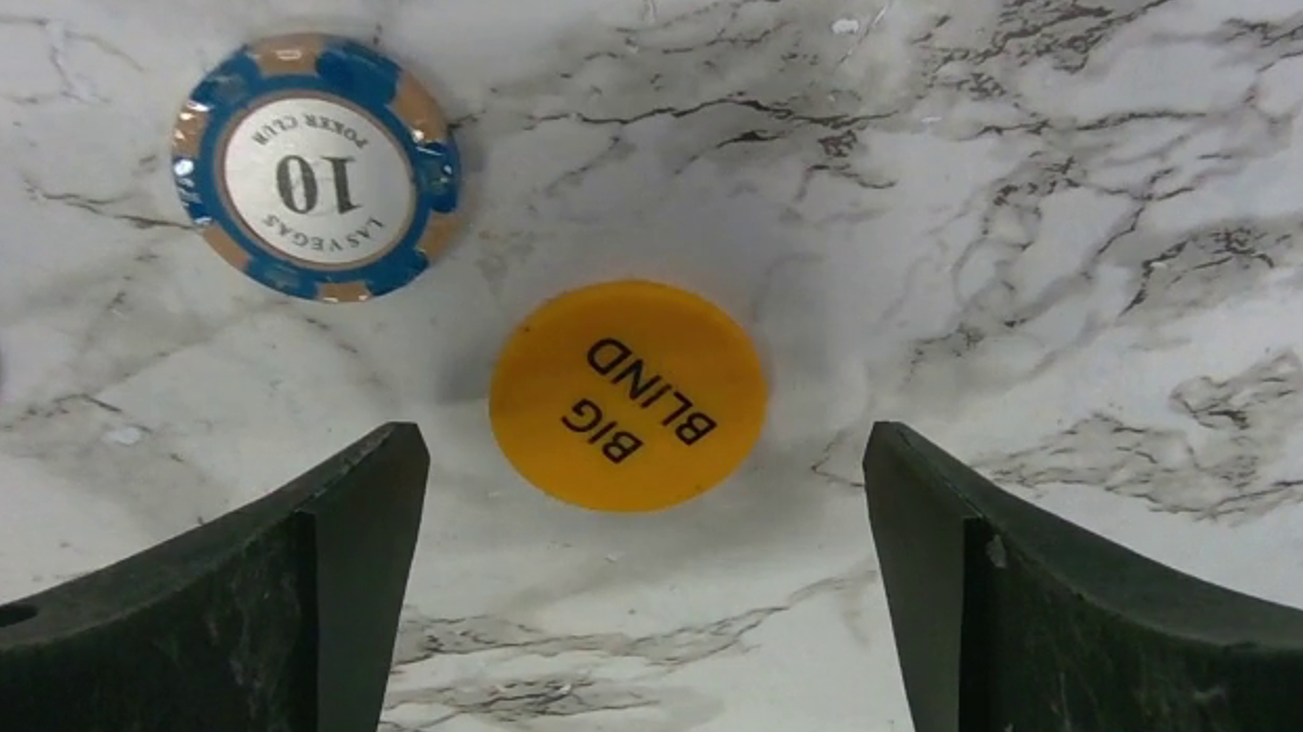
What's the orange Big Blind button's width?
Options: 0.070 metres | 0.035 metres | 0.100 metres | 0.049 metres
0.049 metres
